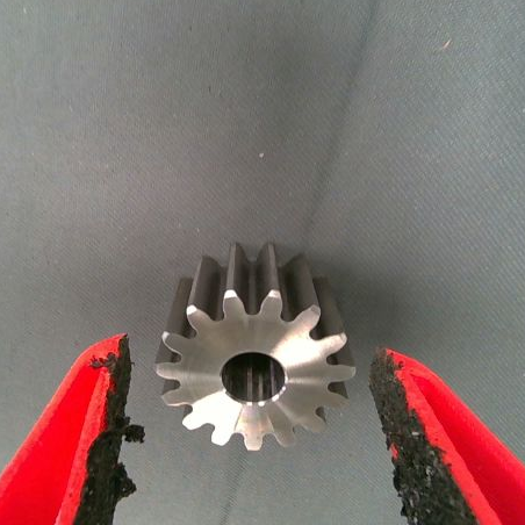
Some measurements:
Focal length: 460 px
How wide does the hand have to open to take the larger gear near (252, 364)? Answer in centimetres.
Probably around 4.3 centimetres.
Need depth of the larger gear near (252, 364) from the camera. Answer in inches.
Somewhere near 4.4 inches.
